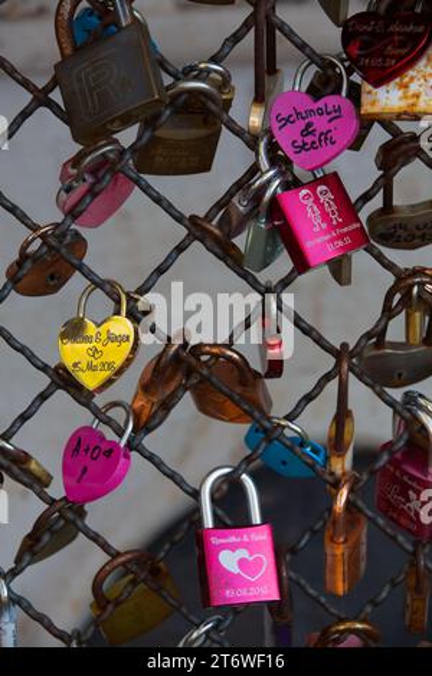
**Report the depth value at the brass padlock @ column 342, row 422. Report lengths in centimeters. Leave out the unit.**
92.7

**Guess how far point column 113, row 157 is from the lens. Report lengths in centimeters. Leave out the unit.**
89.0

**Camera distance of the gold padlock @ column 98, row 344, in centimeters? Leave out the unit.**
91.5

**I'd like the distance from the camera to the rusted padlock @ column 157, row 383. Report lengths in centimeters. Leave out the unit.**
92.2

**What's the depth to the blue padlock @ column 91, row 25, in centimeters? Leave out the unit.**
91.6

